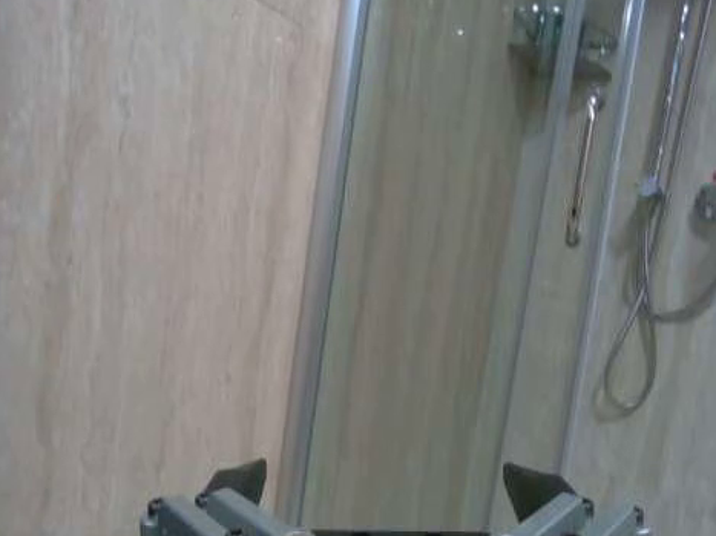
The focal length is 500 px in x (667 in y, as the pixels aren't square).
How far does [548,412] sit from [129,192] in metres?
0.58

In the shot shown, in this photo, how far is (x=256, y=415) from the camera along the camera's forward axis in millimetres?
800

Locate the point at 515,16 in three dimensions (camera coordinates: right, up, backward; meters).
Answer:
(0.224, 0.269, -0.729)

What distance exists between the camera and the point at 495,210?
71.3cm

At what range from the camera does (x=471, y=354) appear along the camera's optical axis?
719 mm

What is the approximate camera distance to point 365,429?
0.83 meters

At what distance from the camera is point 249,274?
29.76 inches

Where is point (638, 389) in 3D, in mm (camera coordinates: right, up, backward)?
(694, -227, -1218)

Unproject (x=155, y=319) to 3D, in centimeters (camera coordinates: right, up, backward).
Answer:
(-27.0, -5.2, -65.9)

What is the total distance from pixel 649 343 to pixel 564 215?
0.75m

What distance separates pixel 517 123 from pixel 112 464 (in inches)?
25.37

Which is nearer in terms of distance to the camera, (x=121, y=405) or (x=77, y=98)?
(x=77, y=98)

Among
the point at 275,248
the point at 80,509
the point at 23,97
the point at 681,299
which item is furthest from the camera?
the point at 681,299

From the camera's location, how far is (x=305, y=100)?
2.612ft

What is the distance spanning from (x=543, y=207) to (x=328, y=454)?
47.0 centimetres

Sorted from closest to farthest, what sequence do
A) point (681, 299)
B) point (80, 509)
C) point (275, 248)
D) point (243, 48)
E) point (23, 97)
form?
point (23, 97) < point (80, 509) < point (243, 48) < point (275, 248) < point (681, 299)

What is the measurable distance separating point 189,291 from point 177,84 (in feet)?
0.67

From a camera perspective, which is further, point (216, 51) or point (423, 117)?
point (423, 117)

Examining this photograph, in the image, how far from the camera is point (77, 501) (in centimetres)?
61.0

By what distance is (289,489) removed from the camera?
86.8 cm

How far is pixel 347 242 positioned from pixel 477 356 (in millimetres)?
269

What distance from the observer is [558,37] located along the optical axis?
0.68 m

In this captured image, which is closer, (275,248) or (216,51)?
(216,51)
